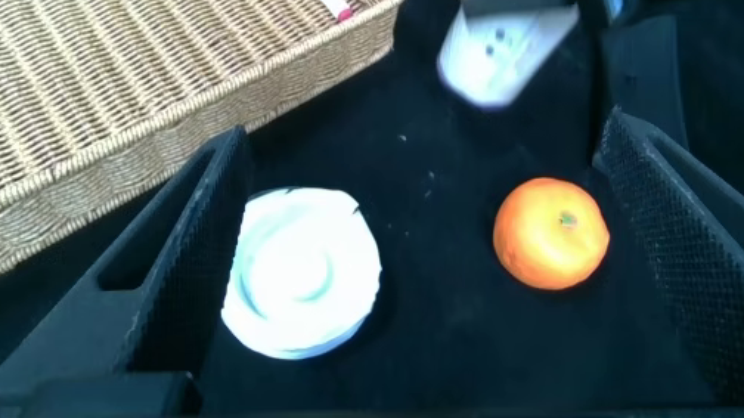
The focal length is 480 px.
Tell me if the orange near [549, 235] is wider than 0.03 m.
Yes.
